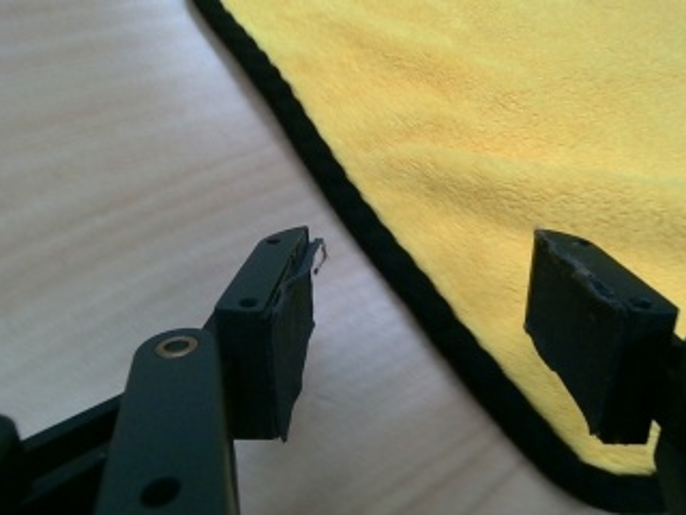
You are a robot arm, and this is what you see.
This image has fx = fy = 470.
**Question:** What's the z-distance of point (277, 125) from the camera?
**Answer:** 163 mm

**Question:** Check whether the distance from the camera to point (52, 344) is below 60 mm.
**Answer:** no

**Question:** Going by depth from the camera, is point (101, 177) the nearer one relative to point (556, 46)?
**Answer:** yes

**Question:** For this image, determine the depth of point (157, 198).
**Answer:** 145 mm

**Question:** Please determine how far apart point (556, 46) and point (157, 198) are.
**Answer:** 176 mm

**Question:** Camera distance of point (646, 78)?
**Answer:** 192 mm

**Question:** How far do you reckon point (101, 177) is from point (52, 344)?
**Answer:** 53 mm

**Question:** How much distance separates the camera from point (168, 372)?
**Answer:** 66 mm

